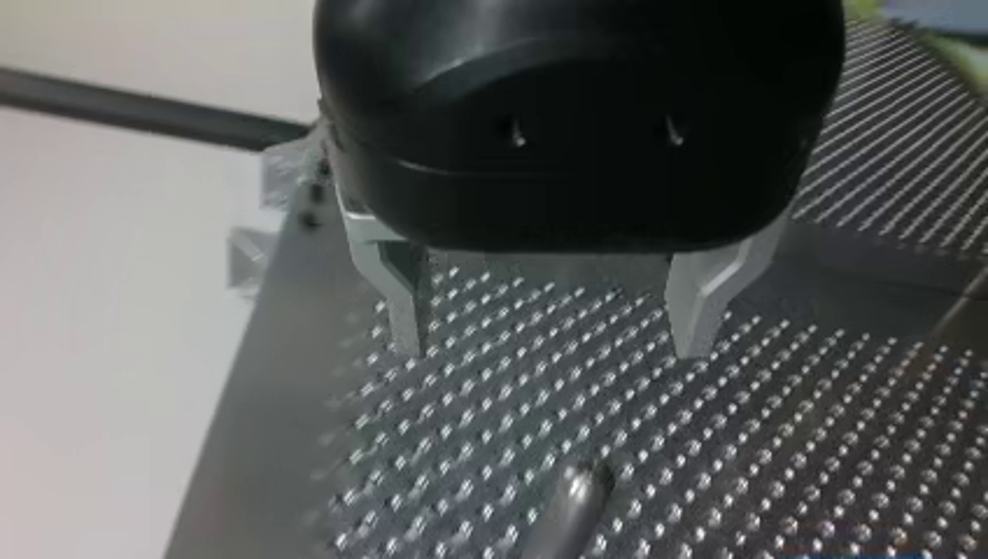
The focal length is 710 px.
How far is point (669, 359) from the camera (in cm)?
41.5
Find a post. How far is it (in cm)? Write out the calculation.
Pixel: (572, 504)
Opposite edges: (547, 501), (594, 527)
Size in pixels = sqrt((594 - 547)^2 + (527 - 501)^2) = 54 px
Actual size ≈ 1.1 cm
Distance = focal length * actual size / size in pixels = 710 * 1.1 / 54 = 14.5 cm
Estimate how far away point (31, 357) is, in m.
0.331
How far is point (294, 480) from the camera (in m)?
0.302
